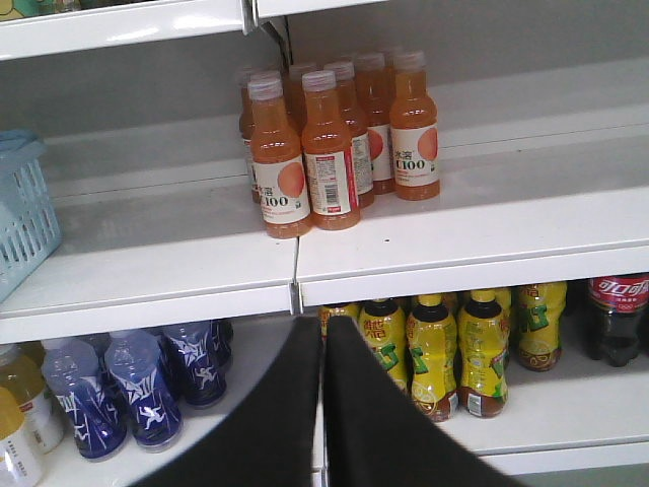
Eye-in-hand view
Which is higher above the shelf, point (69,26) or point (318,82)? point (69,26)
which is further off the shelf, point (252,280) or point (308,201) point (308,201)
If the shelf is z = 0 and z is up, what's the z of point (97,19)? around 29.0cm
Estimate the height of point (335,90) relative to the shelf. around 17.4cm
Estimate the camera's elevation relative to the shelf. around 29.9cm
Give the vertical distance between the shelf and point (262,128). around 14.5cm
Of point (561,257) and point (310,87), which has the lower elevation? point (561,257)
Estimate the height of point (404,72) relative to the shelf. around 17.4cm
